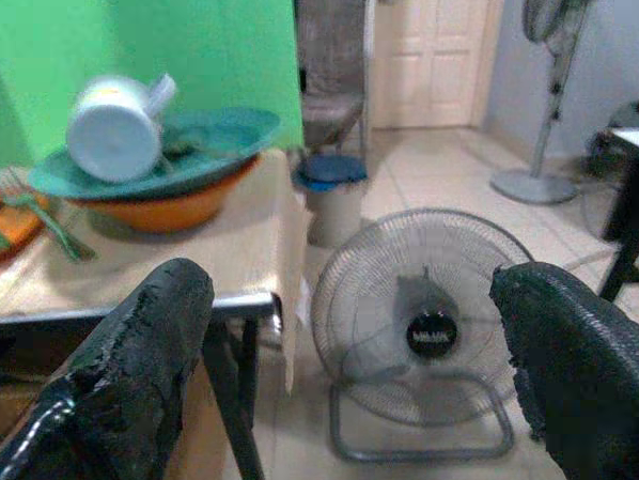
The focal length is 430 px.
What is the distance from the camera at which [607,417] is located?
2.51 inches

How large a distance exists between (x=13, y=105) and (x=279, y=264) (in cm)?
43.9

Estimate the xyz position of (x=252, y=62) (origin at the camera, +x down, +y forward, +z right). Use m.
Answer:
(-0.218, 0.531, -0.082)

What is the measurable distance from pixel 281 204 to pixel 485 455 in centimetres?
70.8

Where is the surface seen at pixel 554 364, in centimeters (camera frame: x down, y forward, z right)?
(2.2, 7.5, 4.1)

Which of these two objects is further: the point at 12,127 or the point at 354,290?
the point at 354,290

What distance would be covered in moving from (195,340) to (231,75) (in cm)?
50.9

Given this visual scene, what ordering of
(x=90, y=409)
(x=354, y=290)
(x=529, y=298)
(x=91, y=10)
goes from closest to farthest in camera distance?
(x=90, y=409) → (x=529, y=298) → (x=91, y=10) → (x=354, y=290)

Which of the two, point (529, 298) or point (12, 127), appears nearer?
point (529, 298)

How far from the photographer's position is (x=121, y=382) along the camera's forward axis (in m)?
0.063

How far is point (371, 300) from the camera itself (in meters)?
0.777

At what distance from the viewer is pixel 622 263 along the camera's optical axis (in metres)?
0.654

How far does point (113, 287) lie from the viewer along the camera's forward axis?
0.356 m

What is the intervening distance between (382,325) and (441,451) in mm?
313

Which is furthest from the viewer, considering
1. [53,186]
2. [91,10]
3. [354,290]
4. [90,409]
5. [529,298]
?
[354,290]

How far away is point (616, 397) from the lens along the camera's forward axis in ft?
0.203

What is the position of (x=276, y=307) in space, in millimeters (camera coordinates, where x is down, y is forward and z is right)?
(56, 357, -35)

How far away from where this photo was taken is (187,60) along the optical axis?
529 mm

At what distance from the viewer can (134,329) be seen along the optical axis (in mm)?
69

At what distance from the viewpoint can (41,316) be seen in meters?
0.338

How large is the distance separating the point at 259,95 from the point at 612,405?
54.2 centimetres

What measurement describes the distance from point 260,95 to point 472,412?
72.7cm

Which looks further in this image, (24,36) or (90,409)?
(24,36)
